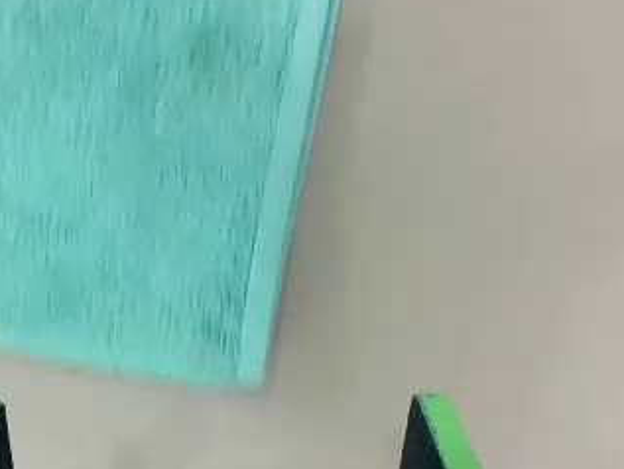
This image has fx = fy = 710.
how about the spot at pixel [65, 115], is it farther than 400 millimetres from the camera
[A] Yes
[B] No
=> B
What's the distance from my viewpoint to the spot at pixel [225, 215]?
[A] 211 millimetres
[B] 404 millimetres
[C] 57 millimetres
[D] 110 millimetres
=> A
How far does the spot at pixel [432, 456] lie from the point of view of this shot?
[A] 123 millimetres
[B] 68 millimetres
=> A
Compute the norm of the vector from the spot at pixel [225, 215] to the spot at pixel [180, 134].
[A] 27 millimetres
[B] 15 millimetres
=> A
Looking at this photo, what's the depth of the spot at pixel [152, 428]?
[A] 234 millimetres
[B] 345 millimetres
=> A
